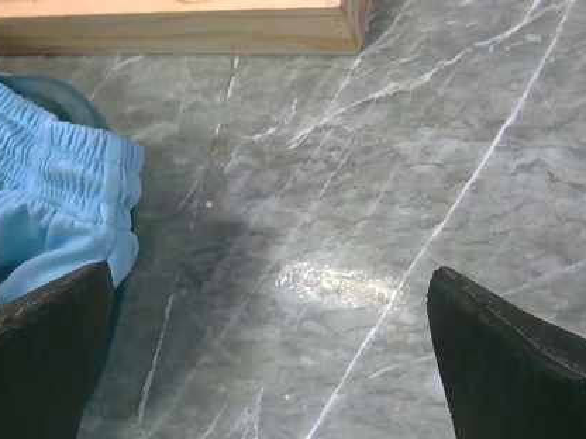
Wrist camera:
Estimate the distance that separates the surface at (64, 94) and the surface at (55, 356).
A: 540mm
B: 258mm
B: 258mm
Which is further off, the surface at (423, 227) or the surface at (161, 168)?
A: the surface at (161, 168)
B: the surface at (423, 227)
A: the surface at (161, 168)
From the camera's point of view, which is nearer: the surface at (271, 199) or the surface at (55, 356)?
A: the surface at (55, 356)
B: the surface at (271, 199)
A: the surface at (55, 356)
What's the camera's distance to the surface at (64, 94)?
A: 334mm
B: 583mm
A: 334mm
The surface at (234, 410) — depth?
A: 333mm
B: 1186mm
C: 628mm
A: 333mm
